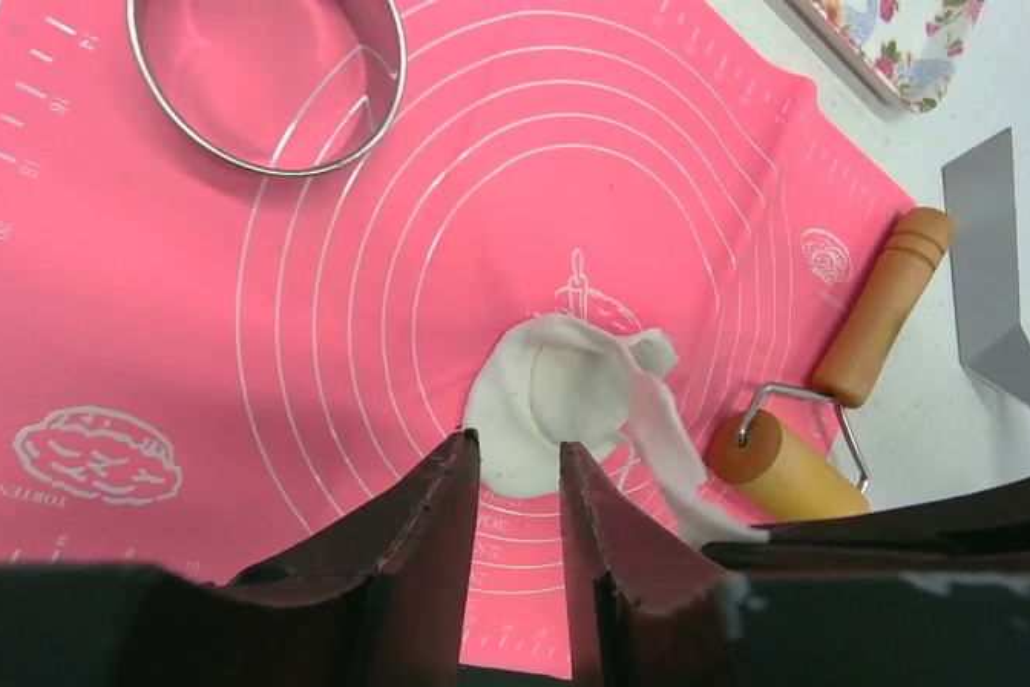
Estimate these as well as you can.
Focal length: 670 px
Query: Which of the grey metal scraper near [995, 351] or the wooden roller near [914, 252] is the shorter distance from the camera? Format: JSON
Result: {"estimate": "wooden roller"}
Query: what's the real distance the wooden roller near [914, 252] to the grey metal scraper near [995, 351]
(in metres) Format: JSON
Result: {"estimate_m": 0.160}
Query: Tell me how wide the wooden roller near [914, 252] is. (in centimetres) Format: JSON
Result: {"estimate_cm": 2.5}
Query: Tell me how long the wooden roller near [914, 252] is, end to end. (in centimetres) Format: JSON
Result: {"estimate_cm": 11.6}
